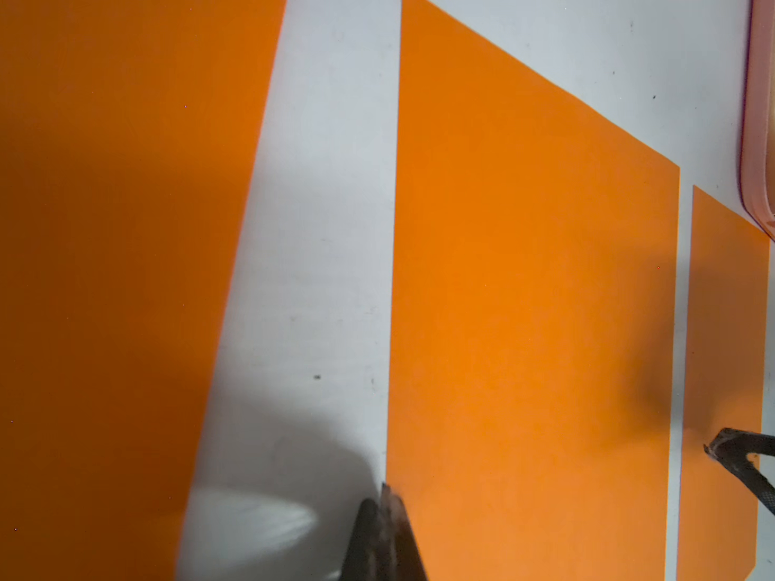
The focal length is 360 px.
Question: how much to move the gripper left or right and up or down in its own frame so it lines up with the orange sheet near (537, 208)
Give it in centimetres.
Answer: right 5.9 / up 6.0

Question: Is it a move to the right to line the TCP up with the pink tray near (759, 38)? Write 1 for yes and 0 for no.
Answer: 1

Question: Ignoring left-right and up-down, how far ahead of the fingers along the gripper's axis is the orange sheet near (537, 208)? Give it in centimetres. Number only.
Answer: 7.2

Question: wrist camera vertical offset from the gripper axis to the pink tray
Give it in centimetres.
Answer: up 14.1

